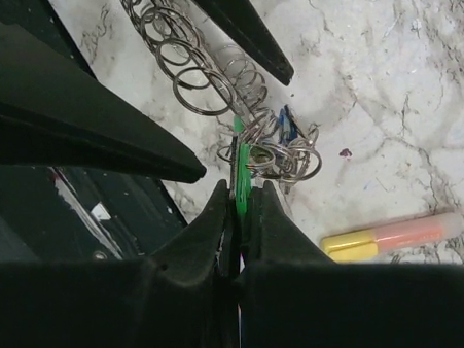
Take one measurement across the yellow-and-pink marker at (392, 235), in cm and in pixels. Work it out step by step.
Real span ≈ 2.2 cm
Edge pixels: (390, 223), (396, 249)
Apparent span = √((396 − 390)² + (249 − 223)²) = 27 px
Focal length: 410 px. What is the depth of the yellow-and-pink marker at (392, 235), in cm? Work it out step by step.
Distance from the camera = focal length × real span ÷ apparent span = 410 × 2.2 ÷ 27 = 33.4 cm
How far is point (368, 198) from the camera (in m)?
0.331
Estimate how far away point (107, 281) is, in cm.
3.2
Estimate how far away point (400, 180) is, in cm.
32.6
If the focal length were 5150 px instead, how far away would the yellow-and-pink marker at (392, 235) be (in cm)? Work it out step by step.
Distance from the camera = focal length × real span ÷ apparent span = 5150 × 2.2 ÷ 27 = 419.6 cm
